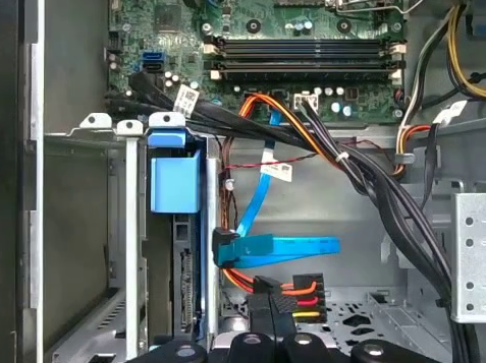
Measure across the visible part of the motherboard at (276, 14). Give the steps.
True size: about 24.3 cm
Edge pixels: (110, 10), (402, 18)
Size in the image = sqrt((402 - 110)^2 + (18 - 10)^2) = 292 px
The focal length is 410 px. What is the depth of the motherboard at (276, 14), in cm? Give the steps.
Depth = focal length * true size / size in the image = 410 * 24.3 / 292 = 34.1 cm
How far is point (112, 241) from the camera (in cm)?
34.5
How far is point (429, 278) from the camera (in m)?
0.22
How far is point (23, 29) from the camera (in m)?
0.18
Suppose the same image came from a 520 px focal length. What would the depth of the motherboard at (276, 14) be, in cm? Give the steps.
Depth = focal length * true size / size in the image = 520 * 24.3 / 292 = 43.3 cm
